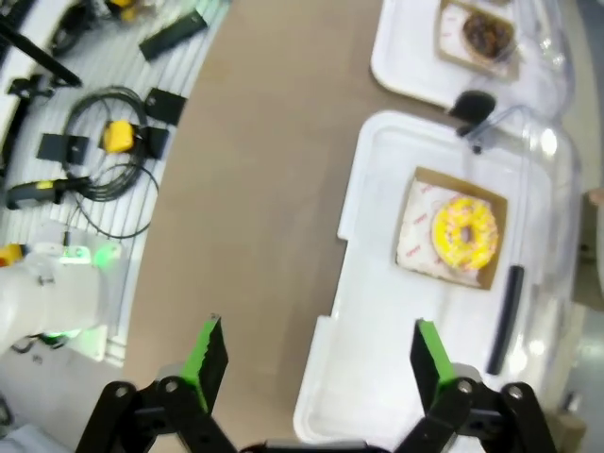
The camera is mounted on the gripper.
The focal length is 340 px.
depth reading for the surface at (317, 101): 45.2 cm
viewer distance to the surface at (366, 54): 45.7 cm
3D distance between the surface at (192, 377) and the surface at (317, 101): 42.7 cm
